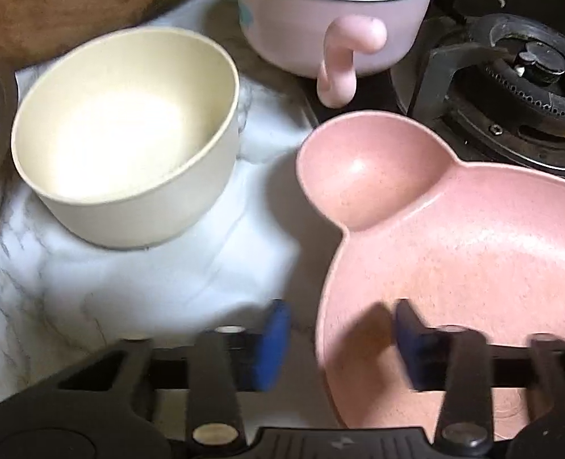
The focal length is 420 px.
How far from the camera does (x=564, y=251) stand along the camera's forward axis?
18.6 centimetres

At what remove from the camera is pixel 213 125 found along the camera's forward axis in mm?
236

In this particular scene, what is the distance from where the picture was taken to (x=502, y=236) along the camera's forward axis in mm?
191

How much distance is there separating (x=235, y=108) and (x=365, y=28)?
0.223 ft

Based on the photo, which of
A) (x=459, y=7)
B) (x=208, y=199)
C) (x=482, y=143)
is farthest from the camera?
(x=459, y=7)

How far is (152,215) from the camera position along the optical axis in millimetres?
180

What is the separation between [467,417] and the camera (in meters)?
0.062

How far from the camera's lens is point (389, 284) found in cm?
18.1

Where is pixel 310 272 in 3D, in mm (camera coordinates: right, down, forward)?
(14, 21, 208)

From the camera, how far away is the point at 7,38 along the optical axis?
9.97 inches

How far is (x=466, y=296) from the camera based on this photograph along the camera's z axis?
0.596ft

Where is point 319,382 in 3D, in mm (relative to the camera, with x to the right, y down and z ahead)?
(15, 68, 181)

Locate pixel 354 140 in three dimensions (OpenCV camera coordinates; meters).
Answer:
(0.035, -0.045, 0.207)

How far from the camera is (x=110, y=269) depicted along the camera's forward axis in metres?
0.206

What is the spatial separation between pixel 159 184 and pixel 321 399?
11.3cm

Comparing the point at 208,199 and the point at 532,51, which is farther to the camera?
the point at 532,51

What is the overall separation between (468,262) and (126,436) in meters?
0.172

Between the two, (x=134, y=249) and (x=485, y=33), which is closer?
(x=134, y=249)

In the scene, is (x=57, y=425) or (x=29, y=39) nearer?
(x=57, y=425)

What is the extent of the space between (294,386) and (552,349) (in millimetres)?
121

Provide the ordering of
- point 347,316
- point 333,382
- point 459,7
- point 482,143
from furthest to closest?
point 459,7
point 482,143
point 347,316
point 333,382

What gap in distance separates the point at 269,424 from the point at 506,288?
12.6cm
